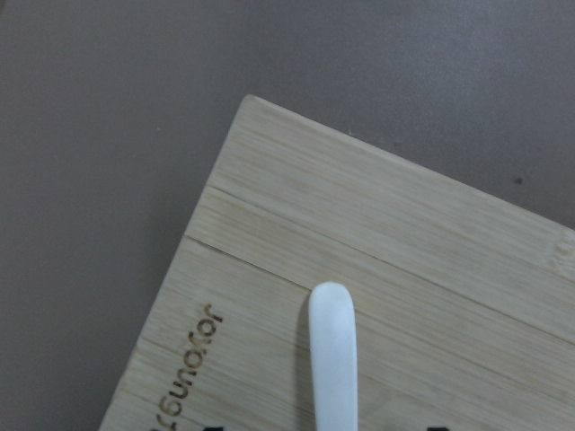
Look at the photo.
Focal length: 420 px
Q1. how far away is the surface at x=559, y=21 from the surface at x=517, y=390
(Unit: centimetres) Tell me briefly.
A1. Close to 15.7 cm.

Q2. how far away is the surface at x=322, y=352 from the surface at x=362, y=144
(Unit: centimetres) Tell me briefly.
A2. Close to 8.3 cm.

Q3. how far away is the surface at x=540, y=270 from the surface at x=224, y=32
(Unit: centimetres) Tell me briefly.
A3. Close to 16.6 cm.

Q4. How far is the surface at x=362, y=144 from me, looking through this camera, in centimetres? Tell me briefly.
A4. Estimated at 16.7 cm.

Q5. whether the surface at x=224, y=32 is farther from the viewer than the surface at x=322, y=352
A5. Yes.

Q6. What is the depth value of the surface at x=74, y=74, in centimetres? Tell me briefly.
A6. Estimated at 18.7 cm.

